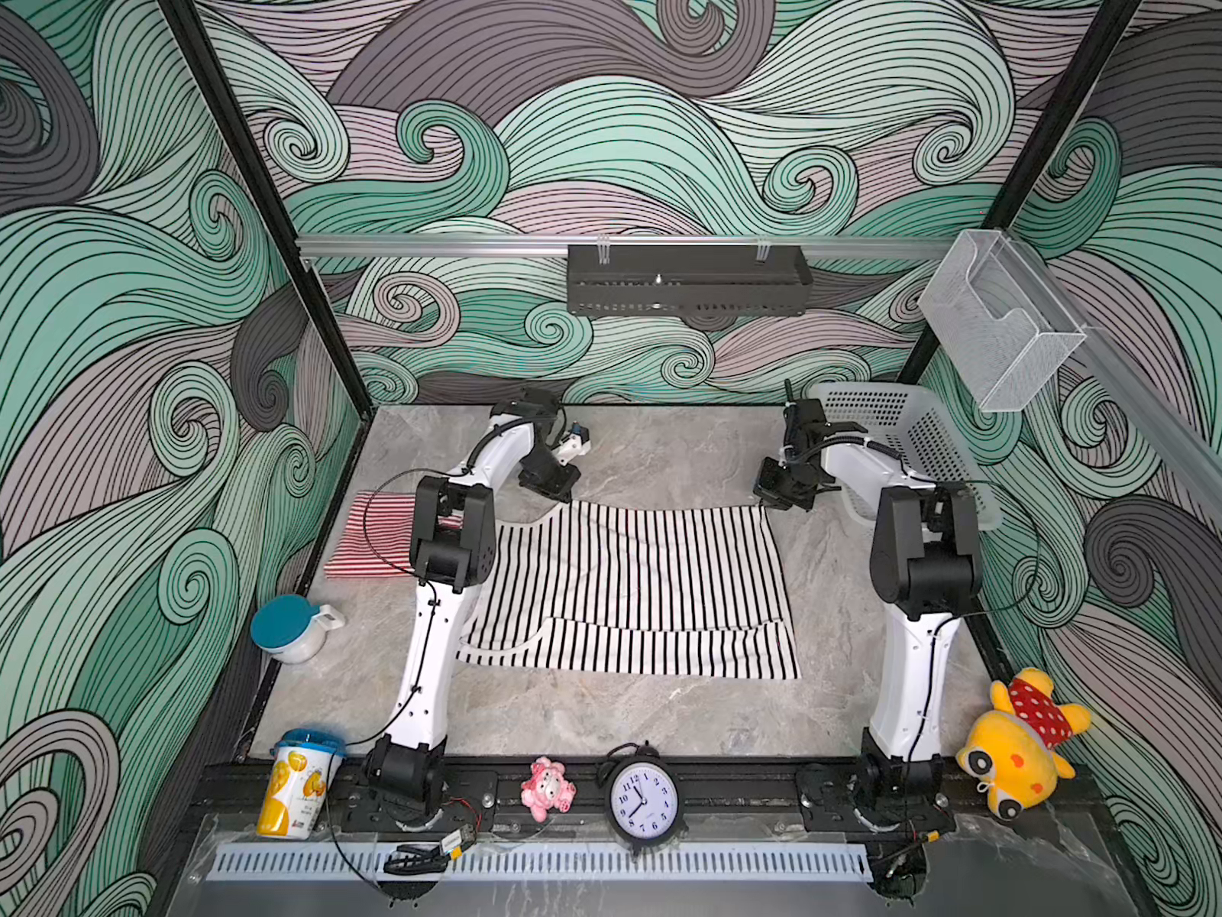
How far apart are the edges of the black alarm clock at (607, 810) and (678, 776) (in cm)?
10.2
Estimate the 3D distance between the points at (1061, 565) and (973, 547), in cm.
39.0
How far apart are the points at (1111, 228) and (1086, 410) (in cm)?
24.7
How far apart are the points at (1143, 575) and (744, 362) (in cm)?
71.5
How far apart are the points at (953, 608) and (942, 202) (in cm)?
70.4
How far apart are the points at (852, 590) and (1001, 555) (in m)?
0.261
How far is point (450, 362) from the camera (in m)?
1.155
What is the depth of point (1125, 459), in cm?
72.5
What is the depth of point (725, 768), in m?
0.791
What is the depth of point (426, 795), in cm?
66.2
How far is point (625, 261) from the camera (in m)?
0.967
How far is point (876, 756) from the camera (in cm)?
66.9
